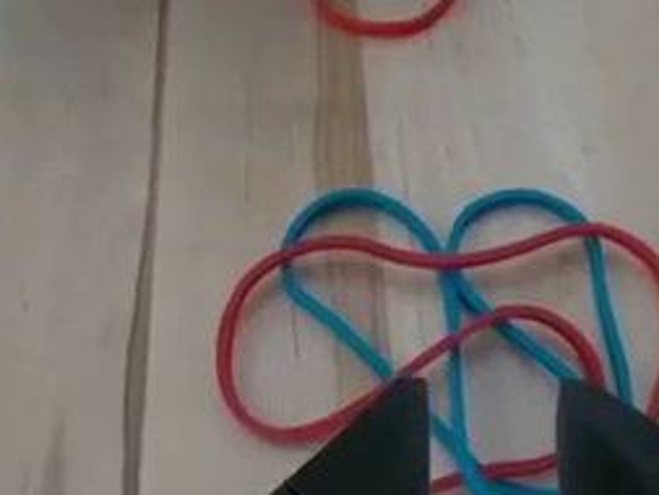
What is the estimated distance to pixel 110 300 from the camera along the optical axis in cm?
15.9

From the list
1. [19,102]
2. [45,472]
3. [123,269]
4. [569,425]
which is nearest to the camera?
[569,425]

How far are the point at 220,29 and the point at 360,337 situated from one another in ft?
0.28

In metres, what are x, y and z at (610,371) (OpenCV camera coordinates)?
(0.049, 0.022, 0.143)

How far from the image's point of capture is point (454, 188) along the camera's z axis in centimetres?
16.7

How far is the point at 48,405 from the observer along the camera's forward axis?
14.9 cm

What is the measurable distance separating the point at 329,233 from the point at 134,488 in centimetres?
5.8

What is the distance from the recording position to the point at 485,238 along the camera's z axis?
160 mm

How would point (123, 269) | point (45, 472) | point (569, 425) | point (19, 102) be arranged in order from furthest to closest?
point (19, 102), point (123, 269), point (45, 472), point (569, 425)

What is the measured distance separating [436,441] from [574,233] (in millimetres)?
48

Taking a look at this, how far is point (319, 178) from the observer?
0.17 metres

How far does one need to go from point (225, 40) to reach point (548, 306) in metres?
0.10

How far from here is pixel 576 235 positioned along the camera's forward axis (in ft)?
0.51

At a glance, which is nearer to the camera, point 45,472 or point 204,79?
point 45,472

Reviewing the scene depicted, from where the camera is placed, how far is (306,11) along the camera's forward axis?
0.20 metres

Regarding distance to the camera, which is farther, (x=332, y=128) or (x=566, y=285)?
(x=332, y=128)

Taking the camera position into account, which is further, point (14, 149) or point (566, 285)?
point (14, 149)

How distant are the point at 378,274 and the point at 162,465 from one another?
0.165 ft

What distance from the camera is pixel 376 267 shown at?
159mm

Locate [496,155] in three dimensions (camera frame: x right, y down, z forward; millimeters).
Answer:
(34, -19, 171)

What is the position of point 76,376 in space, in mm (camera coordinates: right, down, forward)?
(-43, 23, 152)

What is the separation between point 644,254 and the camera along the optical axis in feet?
0.50

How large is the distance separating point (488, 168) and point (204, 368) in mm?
68
